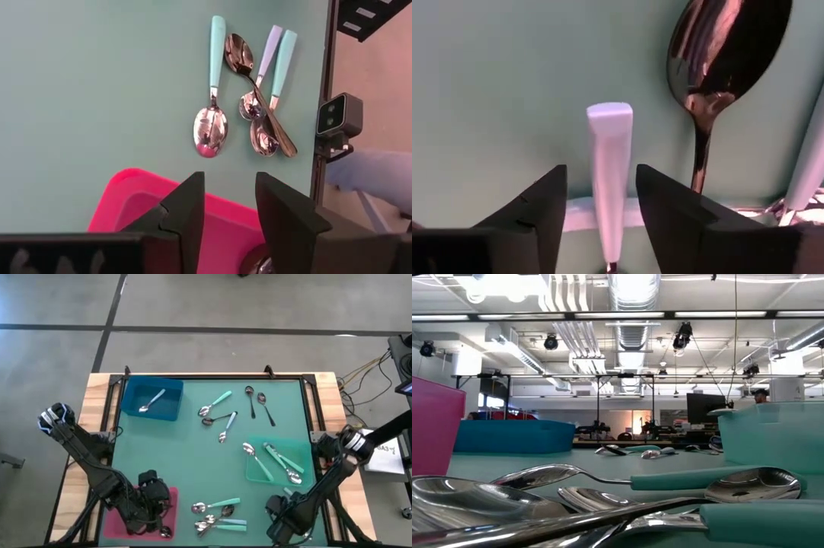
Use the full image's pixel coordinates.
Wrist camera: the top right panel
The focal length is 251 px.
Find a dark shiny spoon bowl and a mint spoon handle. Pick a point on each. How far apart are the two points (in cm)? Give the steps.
Dark shiny spoon bowl: pixel (722, 46), depth ≈ 8.1 cm
Mint spoon handle: pixel (609, 152), depth ≈ 9.3 cm
Gap in the image plane ≈ 5.0 cm
Depth gap = 9.3 − 8.1 = 1.2 cm
Distance = √(gap in the image plane² + depth gap²) = √(5.0² + 1.2²) = 5.1 cm
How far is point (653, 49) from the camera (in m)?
0.094
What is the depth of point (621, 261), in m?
0.147
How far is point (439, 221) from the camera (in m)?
0.135
